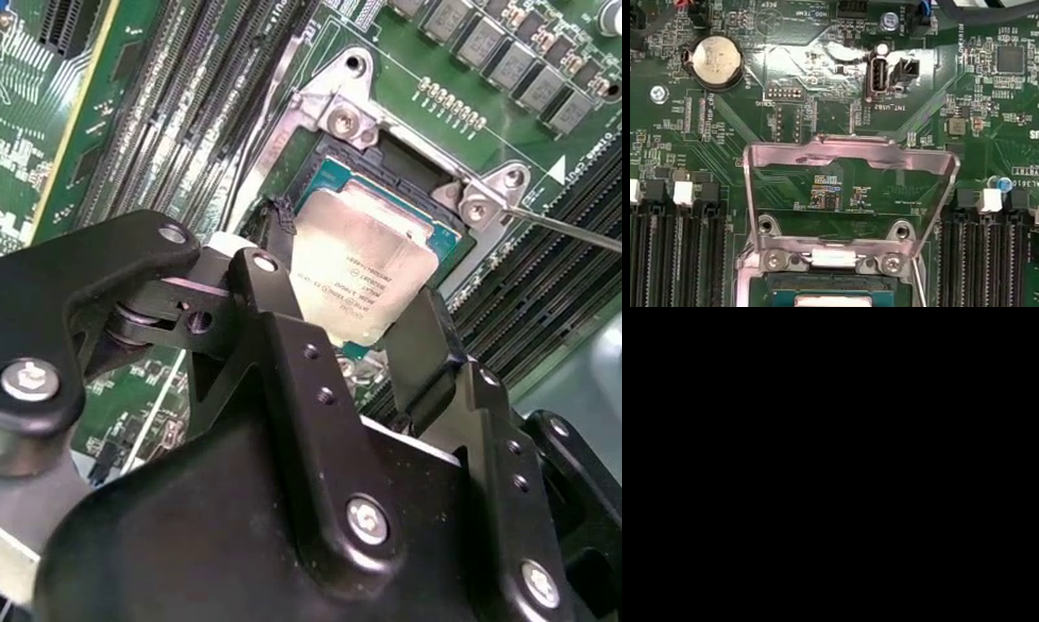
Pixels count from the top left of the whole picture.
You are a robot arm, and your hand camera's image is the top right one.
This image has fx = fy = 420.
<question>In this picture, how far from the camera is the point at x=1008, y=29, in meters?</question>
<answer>0.187 m</answer>
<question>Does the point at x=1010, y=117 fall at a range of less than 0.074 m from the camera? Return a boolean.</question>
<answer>False</answer>
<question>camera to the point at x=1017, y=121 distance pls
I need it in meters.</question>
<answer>0.183 m</answer>
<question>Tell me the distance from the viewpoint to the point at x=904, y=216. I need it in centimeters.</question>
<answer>17.5 cm</answer>
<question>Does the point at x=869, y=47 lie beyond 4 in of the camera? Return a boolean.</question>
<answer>True</answer>
